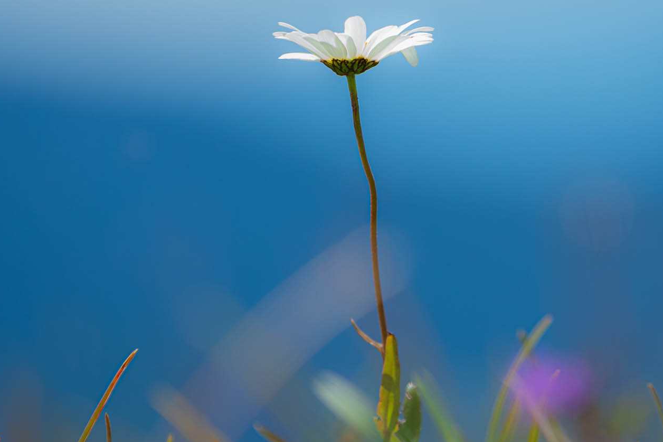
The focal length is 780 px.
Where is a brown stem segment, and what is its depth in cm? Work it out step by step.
Location: (372, 208)
Endpoints: (352, 75), (382, 355)
Apparent size = √((382 - 352)² + (355 - 75)²) = 282 px
Physical size ≈ 7.4 cm
Distance from the camera = focal length · physical size / apparent size = 780 · 7.4 / 282 = 20.5 cm
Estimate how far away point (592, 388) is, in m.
0.260
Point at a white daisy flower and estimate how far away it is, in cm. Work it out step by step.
Location: (356, 44)
Endpoints: (275, 36), (431, 40)
Apparent size = √((431 - 275)² + (40 - 36)²) = 156 px
Physical size ≈ 4.3 cm
Distance from the camera = focal length · physical size / apparent size = 780 · 4.3 / 156 = 21.5 cm
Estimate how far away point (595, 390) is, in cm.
26.1
